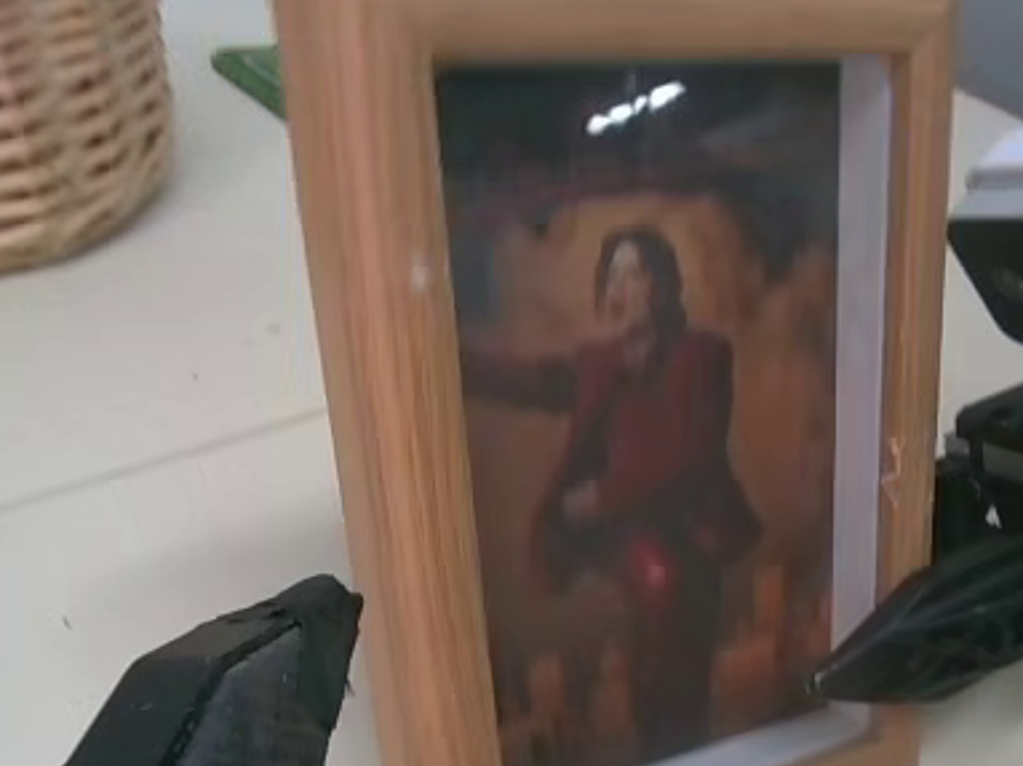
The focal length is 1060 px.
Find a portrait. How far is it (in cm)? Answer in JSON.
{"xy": [637, 209], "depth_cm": 18.0}
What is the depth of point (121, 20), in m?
0.367
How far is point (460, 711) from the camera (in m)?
0.179
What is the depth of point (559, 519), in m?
0.190
